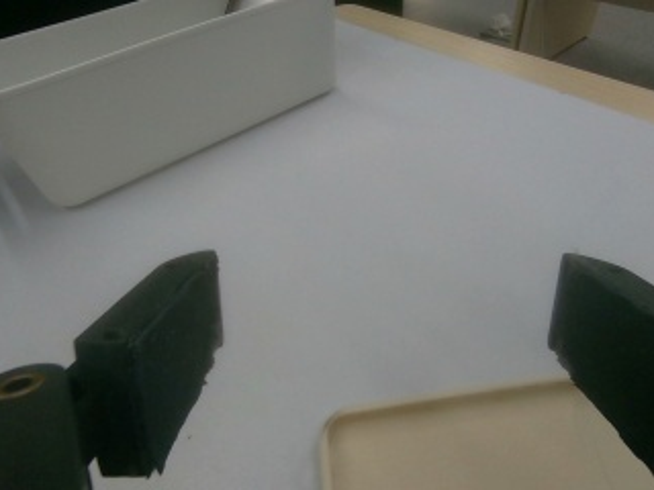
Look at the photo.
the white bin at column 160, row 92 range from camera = 32.1 cm
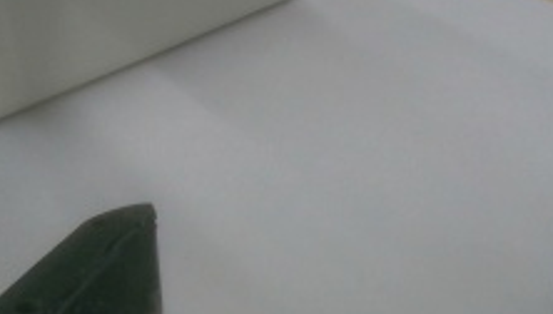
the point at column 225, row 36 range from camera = 39.4 cm
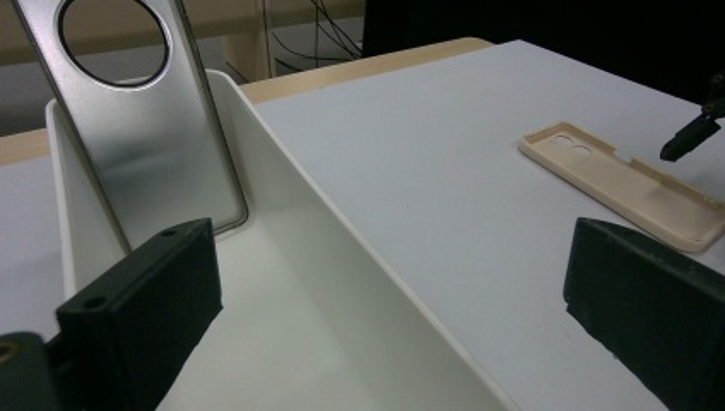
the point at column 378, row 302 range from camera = 14.2 cm
